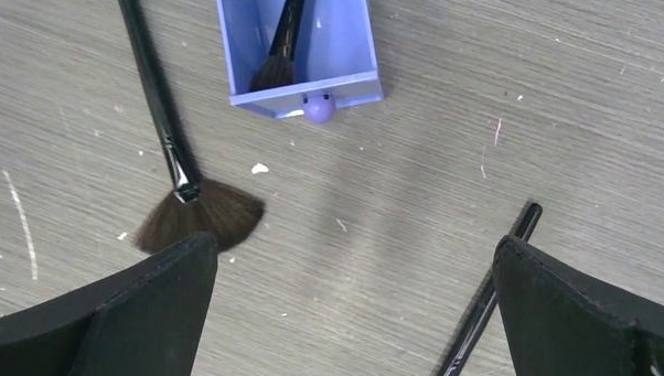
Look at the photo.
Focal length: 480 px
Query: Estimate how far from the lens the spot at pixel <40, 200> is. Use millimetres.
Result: 340 mm
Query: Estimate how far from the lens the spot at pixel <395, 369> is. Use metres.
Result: 0.305 m
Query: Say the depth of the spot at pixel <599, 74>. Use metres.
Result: 0.280 m
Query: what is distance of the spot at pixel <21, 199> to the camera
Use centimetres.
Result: 34.2 cm
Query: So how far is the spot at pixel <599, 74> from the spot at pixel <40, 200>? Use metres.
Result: 0.377 m
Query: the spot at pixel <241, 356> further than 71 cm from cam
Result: No
